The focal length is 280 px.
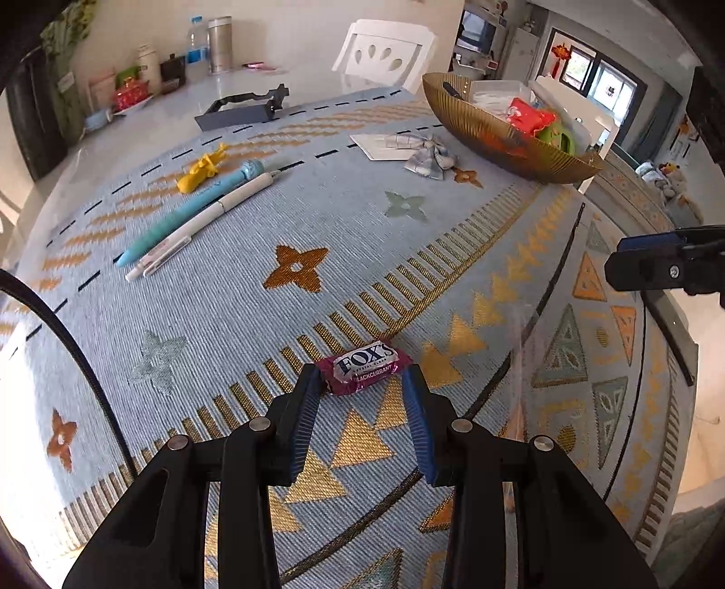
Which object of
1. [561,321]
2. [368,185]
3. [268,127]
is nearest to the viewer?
[561,321]

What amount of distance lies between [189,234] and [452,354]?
0.186 metres

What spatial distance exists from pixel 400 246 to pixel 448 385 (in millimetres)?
94

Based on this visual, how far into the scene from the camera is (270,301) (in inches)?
5.80

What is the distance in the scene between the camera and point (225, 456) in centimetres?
6.2

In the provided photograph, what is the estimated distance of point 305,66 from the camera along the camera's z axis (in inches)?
21.60

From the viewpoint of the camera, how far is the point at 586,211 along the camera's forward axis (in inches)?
10.60

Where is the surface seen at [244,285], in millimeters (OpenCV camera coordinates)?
(-66, -10, 151)

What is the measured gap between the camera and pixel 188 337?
13.0 centimetres

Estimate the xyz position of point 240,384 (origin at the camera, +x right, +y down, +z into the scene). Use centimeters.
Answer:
(-5.7, 3.9, 12.1)

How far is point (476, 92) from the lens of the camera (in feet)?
0.900

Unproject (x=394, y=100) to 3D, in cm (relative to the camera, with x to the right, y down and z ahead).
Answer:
(5.9, -33.6, 37.1)

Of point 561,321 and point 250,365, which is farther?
point 561,321

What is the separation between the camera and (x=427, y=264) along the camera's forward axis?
17.4 cm

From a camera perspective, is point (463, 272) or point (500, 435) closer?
point (500, 435)

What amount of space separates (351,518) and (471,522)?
0.074 metres

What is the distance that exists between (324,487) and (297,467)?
4.2 centimetres

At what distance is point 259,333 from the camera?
13.7 centimetres

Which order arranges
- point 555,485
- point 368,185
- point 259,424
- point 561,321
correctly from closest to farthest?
point 555,485
point 259,424
point 561,321
point 368,185

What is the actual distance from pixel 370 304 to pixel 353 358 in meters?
0.039

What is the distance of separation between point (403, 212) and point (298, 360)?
13.4cm

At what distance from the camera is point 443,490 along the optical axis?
0.103 m

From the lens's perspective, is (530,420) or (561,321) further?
(561,321)
